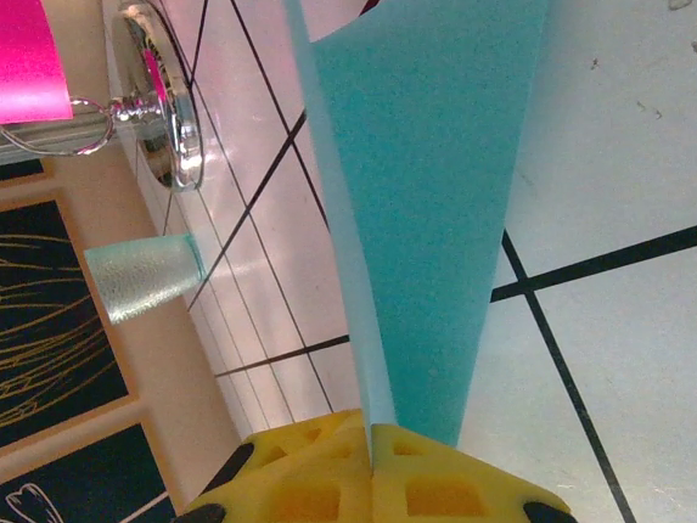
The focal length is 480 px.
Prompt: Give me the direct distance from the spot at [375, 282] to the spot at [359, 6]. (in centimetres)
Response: roughly 9.5 cm

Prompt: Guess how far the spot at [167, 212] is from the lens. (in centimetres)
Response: roughly 57.4 cm

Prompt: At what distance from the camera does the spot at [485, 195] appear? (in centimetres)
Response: roughly 13.8 cm

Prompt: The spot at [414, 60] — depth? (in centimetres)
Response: roughly 14.3 cm

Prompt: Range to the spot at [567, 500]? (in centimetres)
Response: roughly 14.8 cm

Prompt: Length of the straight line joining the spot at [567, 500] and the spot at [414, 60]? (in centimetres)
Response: roughly 14.5 cm

